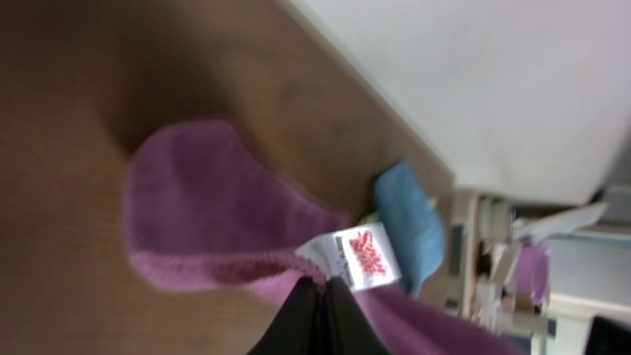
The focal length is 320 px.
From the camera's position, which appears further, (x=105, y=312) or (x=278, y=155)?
(x=278, y=155)

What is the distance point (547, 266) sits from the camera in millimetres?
1677

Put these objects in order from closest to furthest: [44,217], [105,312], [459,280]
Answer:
[44,217] → [105,312] → [459,280]

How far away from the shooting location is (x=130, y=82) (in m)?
0.218

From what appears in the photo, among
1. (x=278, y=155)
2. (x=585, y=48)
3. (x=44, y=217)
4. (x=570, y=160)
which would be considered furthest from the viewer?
(x=570, y=160)

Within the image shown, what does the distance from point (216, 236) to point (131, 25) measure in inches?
6.58

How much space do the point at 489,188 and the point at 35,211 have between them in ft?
4.145

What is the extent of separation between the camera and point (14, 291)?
171mm

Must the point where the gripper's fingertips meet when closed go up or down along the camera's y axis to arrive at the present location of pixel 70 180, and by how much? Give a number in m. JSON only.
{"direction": "up", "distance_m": 0.032}

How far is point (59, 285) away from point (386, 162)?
0.481 m

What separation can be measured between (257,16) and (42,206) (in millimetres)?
241

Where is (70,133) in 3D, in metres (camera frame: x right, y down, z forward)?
(-0.149, -0.027, 0.191)

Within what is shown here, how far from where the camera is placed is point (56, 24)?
0.184 meters

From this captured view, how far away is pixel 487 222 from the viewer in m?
1.275

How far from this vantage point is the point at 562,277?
2101 millimetres

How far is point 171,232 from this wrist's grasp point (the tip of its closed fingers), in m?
0.176

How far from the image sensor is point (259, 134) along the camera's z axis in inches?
12.52

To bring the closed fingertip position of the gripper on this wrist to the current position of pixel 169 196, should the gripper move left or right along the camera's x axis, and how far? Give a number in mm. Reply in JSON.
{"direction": "left", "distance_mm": 109}

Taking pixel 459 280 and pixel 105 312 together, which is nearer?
pixel 105 312

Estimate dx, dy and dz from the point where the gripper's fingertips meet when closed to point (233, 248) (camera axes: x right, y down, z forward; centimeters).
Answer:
(-7.3, 2.7, 18.3)

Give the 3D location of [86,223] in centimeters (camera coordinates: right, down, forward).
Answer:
(-14.5, 2.8, 19.8)

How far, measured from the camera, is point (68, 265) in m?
0.191

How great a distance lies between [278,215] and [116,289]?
0.155 m

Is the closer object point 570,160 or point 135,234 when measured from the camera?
point 135,234

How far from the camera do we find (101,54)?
20.3 cm

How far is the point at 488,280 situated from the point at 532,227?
0.410 m

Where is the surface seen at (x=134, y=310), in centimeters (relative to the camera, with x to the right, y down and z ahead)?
(-12.9, 9.3, 22.2)
